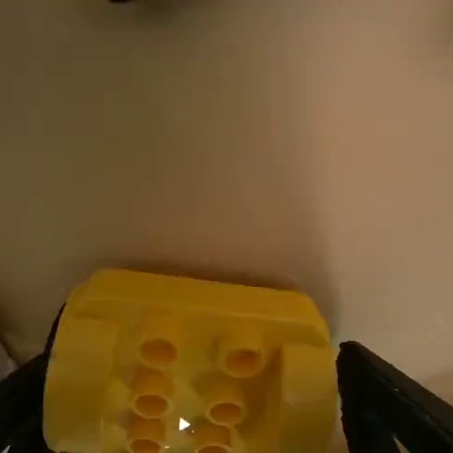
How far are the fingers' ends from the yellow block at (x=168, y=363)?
2.9 cm away.
